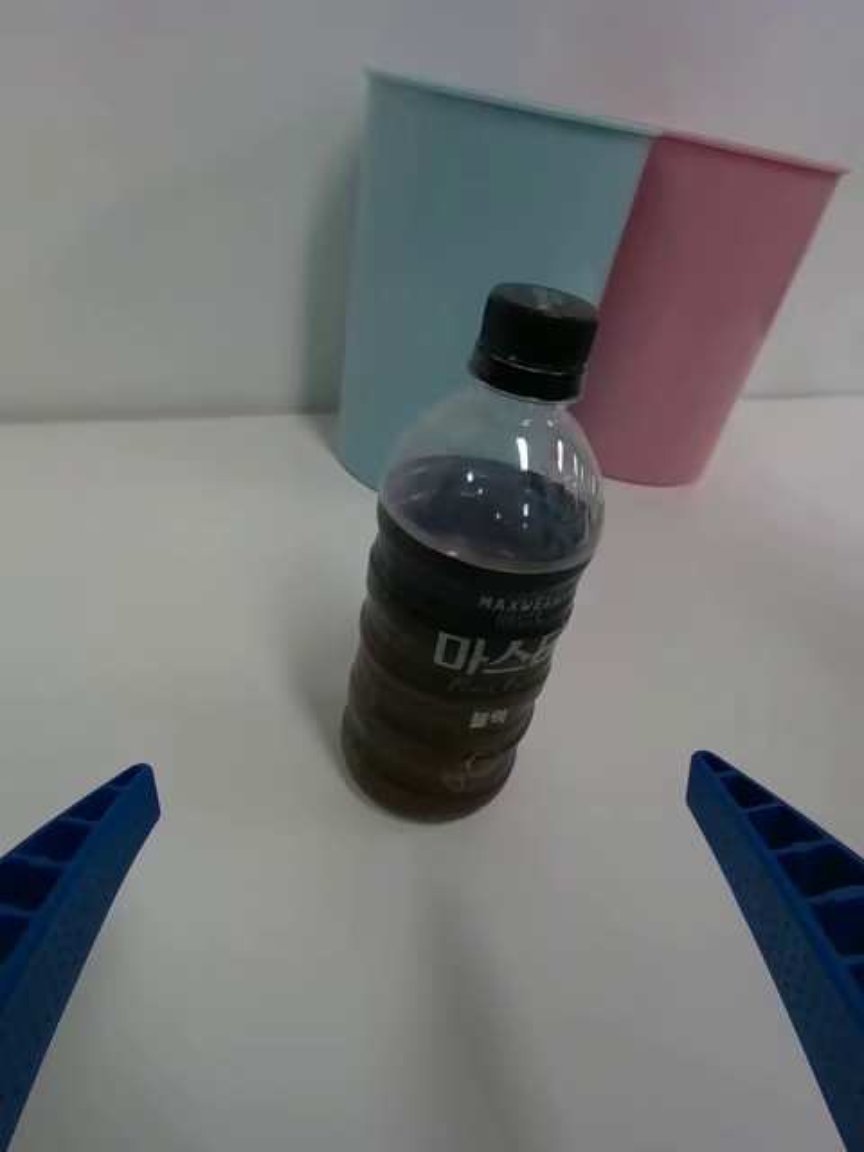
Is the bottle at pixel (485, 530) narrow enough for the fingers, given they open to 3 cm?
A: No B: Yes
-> A
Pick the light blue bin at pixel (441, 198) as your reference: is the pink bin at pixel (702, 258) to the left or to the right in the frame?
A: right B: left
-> A
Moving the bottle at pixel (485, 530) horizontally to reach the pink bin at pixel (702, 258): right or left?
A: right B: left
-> A
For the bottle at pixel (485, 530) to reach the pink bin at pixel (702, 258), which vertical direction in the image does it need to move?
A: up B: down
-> A
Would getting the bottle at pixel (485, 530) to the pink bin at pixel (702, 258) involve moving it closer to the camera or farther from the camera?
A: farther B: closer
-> A
